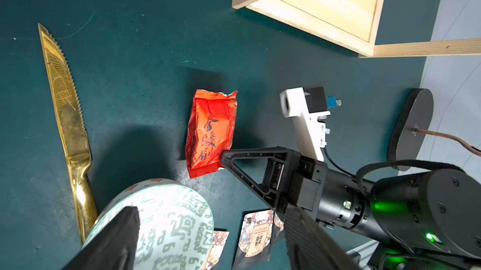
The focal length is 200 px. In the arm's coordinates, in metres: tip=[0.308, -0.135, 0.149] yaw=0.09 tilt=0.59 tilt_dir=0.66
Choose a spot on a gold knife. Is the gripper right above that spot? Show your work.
Gold knife: pixel (66, 107)
Where the gripper would land: (149, 136)
Gap right in the image: about -0.069 m
Gap up in the image: about 0.036 m
Image right, in the arm's axes = (cos(yaw), sin(yaw)) = (cos(0.09), sin(0.09)) = (0.996, 0.090)
Image up, in the arm's axes = (-sin(yaw), cos(yaw)) = (-0.090, 0.996)
Move = gap right * image right + gap up * image up = -0.069 * (0.996, 0.090) + 0.036 * (-0.090, 0.996) = (-0.072, 0.030) m
Target = tip + move = (0.308, -0.135) + (-0.072, 0.030) = (0.236, -0.105) m
Distance to move = sqrt((-0.072)^2 + 0.030^2) = 0.078 m
Lined up (within 0.02 m)? 0.078 >= 0.02, so no
